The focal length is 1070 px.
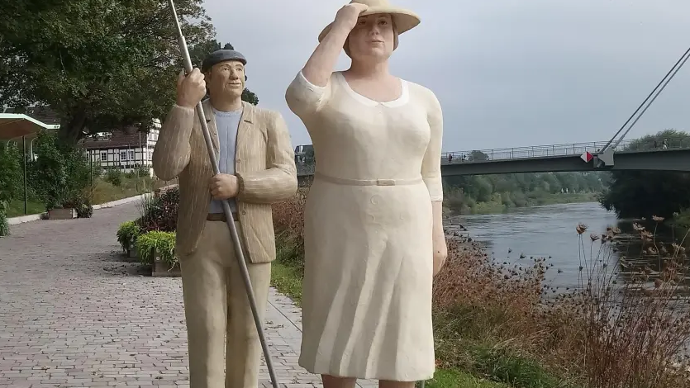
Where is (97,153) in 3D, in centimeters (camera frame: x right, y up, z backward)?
(-1753, 291, -7604)

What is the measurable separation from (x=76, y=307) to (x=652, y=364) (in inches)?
262

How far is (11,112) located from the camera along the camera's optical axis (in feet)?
115

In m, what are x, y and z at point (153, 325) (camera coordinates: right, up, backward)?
(-1.65, -1.13, -9.28)

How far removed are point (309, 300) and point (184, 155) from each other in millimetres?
935

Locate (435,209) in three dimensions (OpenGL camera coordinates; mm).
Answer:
(368, -62, -4306)

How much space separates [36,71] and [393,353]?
19.0m

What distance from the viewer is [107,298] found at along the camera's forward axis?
37.4ft

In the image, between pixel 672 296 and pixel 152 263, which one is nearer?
pixel 672 296

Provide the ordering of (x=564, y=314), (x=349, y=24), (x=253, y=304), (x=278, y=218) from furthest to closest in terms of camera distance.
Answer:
(x=278, y=218), (x=564, y=314), (x=253, y=304), (x=349, y=24)

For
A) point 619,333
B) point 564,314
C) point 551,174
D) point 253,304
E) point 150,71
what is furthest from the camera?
point 551,174

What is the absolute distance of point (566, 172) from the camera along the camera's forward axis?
44.3 metres

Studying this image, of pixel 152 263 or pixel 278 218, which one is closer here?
pixel 152 263

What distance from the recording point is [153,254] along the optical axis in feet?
45.7

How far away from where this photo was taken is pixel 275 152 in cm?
494

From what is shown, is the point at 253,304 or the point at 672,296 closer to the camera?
the point at 253,304

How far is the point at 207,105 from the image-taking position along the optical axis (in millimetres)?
5022

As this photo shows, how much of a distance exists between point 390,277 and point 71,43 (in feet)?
58.8

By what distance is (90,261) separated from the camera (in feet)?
53.0

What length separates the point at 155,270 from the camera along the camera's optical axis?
45.2ft

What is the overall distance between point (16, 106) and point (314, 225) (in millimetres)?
31680

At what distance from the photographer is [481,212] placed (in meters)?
57.2

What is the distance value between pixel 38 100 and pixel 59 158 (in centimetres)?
775
